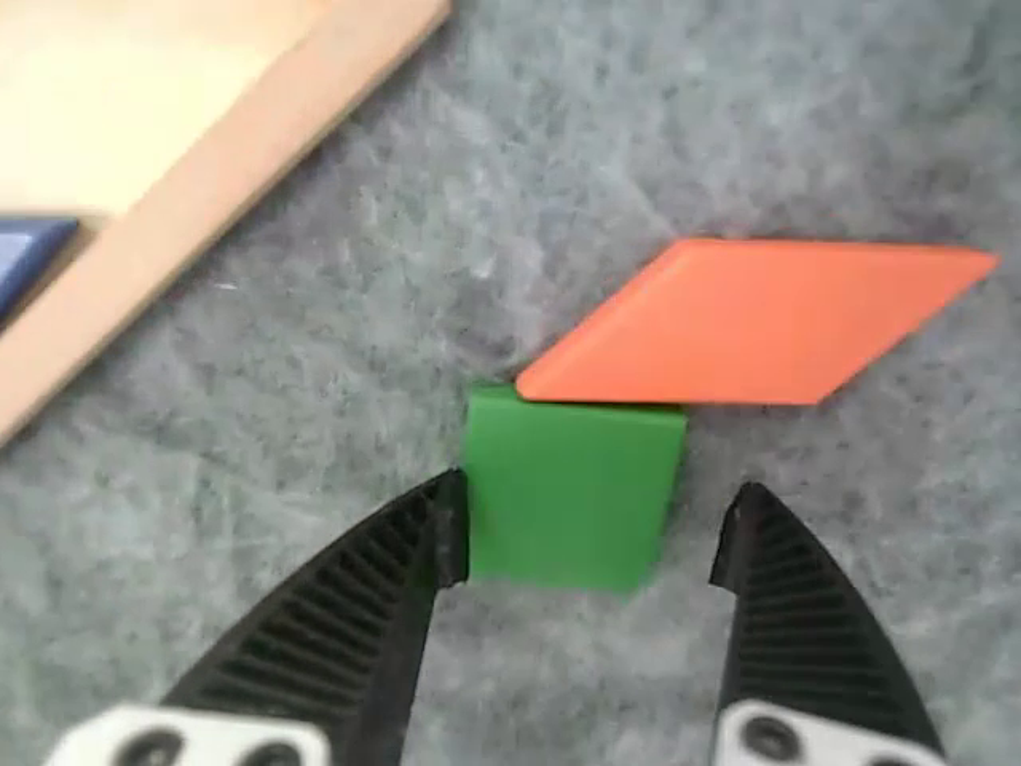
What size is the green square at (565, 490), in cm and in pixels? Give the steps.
Physical size ≈ 3.3 cm
Edge pixels: (468, 479), (668, 502)
Size in pixels = √((668 − 468)² + (502 − 479)²) = 201 px
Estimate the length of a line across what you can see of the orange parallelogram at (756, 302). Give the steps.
Physical size ≈ 2.6 cm
Edge pixels: (756, 241), (756, 402)
Size in pixels = 402 − 241 = 161 px
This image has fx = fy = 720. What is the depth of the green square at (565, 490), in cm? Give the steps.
Depth = focal length × physical size ÷ size in pixels = 720 × 3.3 ÷ 201 = 11.8 cm
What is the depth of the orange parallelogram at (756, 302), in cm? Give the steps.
Depth = focal length × physical size ÷ size in pixels = 720 × 2.6 ÷ 161 = 11.6 cm
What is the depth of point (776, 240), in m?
0.116
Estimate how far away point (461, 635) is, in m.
0.139
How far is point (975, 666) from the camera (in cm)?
14.9
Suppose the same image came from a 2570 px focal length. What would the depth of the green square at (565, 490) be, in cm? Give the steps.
Depth = focal length × physical size ÷ size in pixels = 2570 × 3.3 ÷ 201 = 42.2 cm
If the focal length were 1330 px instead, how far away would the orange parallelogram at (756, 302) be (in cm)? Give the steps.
Depth = focal length × physical size ÷ size in pixels = 1330 × 2.6 ÷ 161 = 21.5 cm
